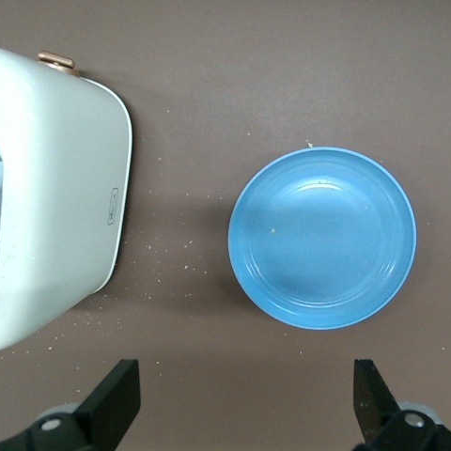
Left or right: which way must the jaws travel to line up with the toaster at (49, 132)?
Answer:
left
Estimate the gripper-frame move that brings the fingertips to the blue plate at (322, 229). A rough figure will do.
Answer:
7 cm right / 4 cm up / 24 cm forward
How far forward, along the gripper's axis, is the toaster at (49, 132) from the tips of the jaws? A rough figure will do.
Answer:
9 cm
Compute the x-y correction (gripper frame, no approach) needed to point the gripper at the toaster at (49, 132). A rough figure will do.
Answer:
14 cm left / 12 cm up
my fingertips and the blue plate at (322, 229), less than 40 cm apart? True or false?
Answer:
true
